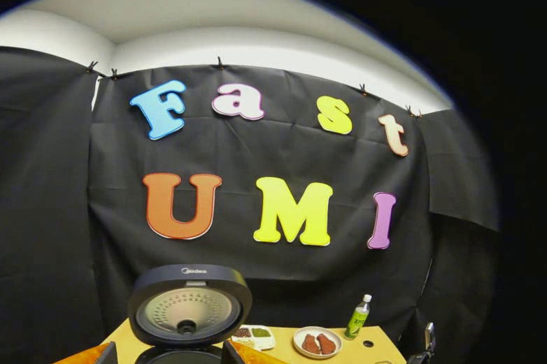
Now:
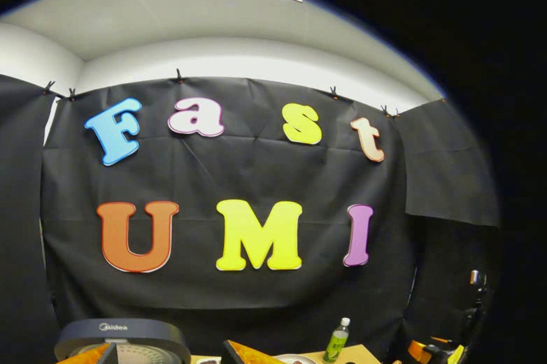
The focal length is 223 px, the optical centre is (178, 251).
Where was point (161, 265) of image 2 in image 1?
[203, 233]
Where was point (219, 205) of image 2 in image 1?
[259, 181]
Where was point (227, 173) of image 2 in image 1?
[266, 153]
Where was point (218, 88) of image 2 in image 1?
[257, 77]
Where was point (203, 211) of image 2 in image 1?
[244, 186]
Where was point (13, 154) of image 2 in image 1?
[60, 125]
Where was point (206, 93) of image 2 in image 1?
[246, 81]
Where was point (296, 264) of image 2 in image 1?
[326, 241]
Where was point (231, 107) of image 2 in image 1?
[270, 94]
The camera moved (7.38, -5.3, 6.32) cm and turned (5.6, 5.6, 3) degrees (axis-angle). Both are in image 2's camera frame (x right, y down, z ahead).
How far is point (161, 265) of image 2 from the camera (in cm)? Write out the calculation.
In image 1: (203, 233)
Lens distortion: small
With the camera's turn undone = (203, 233) rotated by (-5.6, -5.6, -3) degrees = (181, 254)
Disparity in x = 181 − 161 = 20 px
Pixels from centre = 181 − 178 = 3 px
Depth = (focal length × move right − pixels from centre × move ahead) ÷ disparity = (223 × 7.38 − 3 × 6.32) ÷ 20 = (1645.74 − 18.96) ÷ 20 = 1626.78 ÷ 20 = 81.3 cm
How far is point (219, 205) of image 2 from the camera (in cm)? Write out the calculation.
In image 1: (259, 181)
Lens distortion: too large to triangulate
Depth by eye ≈ 78.7 cm
